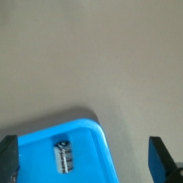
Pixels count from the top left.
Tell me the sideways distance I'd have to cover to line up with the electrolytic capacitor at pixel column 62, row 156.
That's 4.8 centimeters left.
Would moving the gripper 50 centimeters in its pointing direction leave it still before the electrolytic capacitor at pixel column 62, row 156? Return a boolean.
false
